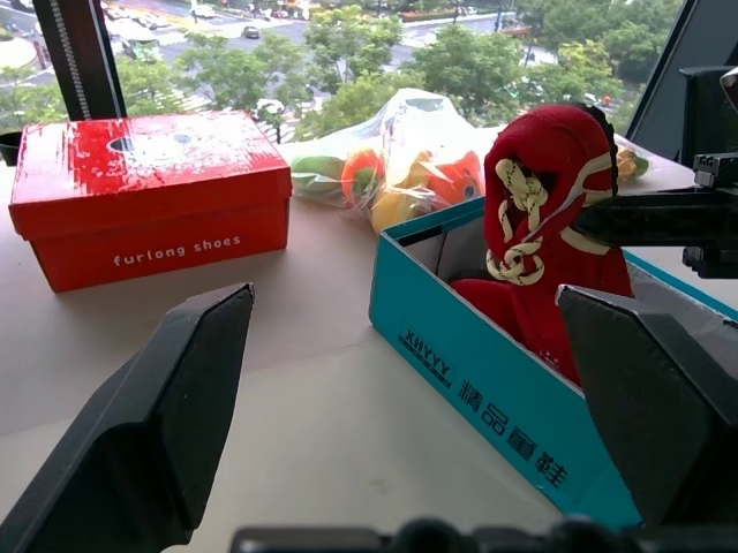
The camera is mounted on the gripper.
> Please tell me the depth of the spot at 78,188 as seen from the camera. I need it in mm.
297mm.
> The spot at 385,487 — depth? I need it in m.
0.223m.
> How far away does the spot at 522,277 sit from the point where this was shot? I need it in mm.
237mm.
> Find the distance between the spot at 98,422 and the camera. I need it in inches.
2.4in.
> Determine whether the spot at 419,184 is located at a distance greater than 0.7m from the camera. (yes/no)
No.
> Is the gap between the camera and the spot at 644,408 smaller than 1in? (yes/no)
No.
